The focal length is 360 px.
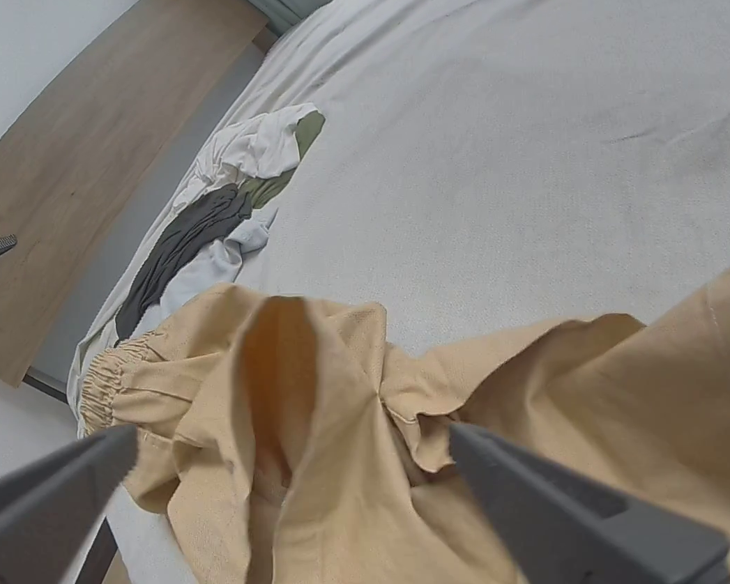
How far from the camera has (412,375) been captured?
164 mm

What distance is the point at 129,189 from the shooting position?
832mm

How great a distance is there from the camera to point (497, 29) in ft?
1.081

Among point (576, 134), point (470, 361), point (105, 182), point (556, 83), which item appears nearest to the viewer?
point (470, 361)

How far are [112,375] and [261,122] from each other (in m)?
0.488

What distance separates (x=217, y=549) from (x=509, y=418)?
0.145m

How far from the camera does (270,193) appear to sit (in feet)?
1.598

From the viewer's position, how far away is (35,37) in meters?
0.618

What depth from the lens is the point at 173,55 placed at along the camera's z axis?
2.929 ft

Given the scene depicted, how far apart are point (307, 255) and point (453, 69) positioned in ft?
0.835

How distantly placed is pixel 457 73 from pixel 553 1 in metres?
0.136

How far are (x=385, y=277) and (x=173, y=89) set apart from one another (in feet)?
3.476

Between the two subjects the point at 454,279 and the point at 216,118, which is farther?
the point at 216,118

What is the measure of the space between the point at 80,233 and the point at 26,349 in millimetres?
336

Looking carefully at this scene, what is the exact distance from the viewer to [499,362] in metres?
0.147

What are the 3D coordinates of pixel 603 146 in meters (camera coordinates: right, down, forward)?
(0.158, -0.088, 0.206)

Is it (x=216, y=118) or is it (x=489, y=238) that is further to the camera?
(x=216, y=118)

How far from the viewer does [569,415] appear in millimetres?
155

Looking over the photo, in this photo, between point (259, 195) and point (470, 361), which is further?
point (259, 195)

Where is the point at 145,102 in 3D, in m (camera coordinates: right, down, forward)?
(-0.636, -0.557, 0.846)

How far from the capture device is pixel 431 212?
11.01 inches

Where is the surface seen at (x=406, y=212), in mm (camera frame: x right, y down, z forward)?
(36, -65, 298)

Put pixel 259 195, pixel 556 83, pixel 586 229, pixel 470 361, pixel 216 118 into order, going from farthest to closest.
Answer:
1. pixel 216 118
2. pixel 259 195
3. pixel 556 83
4. pixel 586 229
5. pixel 470 361
